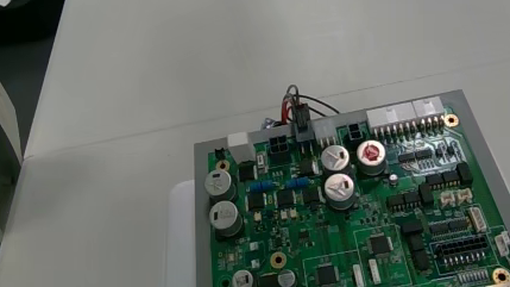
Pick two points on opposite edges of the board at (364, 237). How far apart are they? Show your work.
Physical size ≈ 17.1 cm
Edges: (212, 262), (501, 216)
Size in the image = √((501 - 212)² + (262 - 216)²) = 293 px
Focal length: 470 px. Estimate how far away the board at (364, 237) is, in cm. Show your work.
Distance = focal length × physical size / size in the image = 470 × 17.1 / 293 = 27.4 cm
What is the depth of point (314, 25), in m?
0.587
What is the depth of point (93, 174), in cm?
50.8
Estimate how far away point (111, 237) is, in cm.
45.7
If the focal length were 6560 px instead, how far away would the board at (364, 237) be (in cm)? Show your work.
Distance = focal length × physical size / size in the image = 6560 × 17.1 / 293 = 382.9 cm
